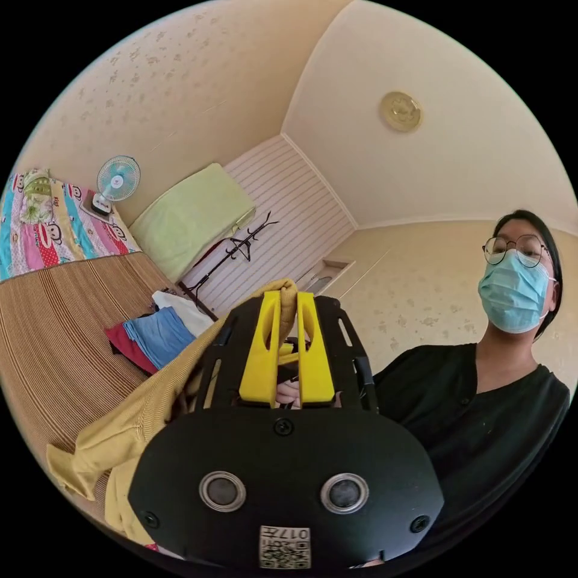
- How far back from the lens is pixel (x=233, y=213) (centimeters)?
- Pixel (x=233, y=213) sits about 204.8cm away.
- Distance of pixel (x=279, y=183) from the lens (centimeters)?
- Looks like 238.6cm.
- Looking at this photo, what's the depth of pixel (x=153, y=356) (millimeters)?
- Roughly 533mm from the viewpoint.
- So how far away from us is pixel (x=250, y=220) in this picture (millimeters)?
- Close to 2387mm.
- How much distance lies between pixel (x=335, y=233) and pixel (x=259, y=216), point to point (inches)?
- Around 52.1in, point to point.
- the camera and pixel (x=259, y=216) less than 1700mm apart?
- no
